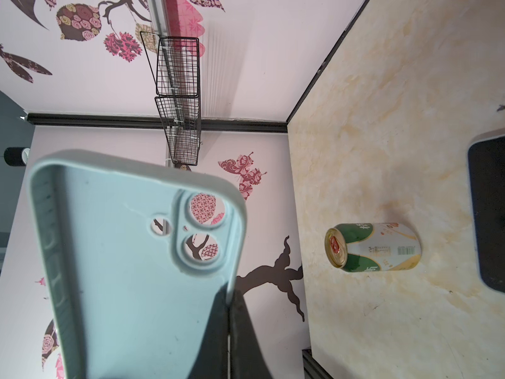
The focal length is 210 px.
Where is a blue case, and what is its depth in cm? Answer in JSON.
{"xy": [133, 293], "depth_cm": 9.9}
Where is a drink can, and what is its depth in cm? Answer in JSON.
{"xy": [364, 247], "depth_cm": 29.0}
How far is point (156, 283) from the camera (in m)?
0.095
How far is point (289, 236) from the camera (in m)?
0.772
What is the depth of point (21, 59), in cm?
56.6
